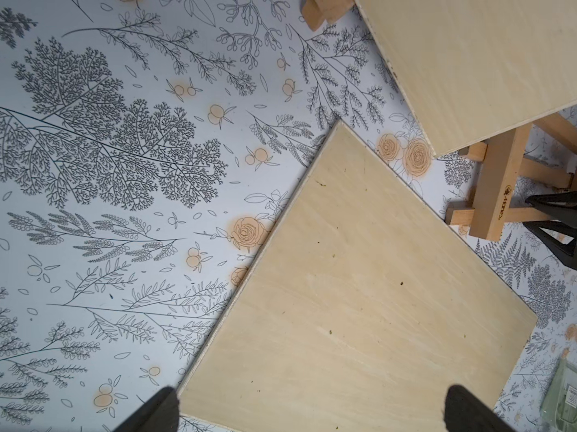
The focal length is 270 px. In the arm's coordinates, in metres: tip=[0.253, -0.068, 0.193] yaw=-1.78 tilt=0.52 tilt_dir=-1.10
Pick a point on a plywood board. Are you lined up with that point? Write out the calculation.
Plywood board: pixel (371, 313)
Going straight down, the gripper lands at: (231, 272)
Gap right in the picture ≈ 0.153 m
Gap up in the picture ≈ -0.060 m
Picture right, in the arm's axes = (cos(yaw), sin(yaw)) = (cos(-1.78), sin(-1.78)) = (-0.208, -0.978)
Picture up, in the arm's axes = (-sin(yaw), cos(yaw)) = (0.978, -0.208)
Move = gap right · picture right + gap up · picture up = 0.153 · (-0.208, -0.978) + (-0.060) · (0.978, -0.208) = (-0.091, -0.137) m
Goal = tip + move = (0.253, -0.068) + (-0.091, -0.137) = (0.162, -0.205) m
Distance to move = √((-0.091)² + (-0.137)²) = 0.164 m
Lined up (within 0.02 m)? 0.164 ≥ 0.02, so no
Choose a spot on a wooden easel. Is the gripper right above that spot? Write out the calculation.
Wooden easel: pixel (501, 153)
Going straight down, the gripper lands at: (231, 272)
Gap right in the picture ≈ 0.295 m
Gap up in the picture ≈ 0.111 m
Picture right, in the arm's axes = (cos(yaw), sin(yaw)) = (cos(-1.78), sin(-1.78)) = (-0.208, -0.978)
Picture up, in the arm's axes = (-sin(yaw), cos(yaw)) = (0.978, -0.208)
Move = gap right · picture right + gap up · picture up = 0.295 · (-0.208, -0.978) + 0.111 · (0.978, -0.208) = (0.047, -0.312) m
Goal = tip + move = (0.253, -0.068) + (0.047, -0.312) = (0.300, -0.380) m
Distance to move = √(0.047² + (-0.312)²) = 0.316 m
Lined up (within 0.02 m)? 0.316 ≥ 0.02, so no
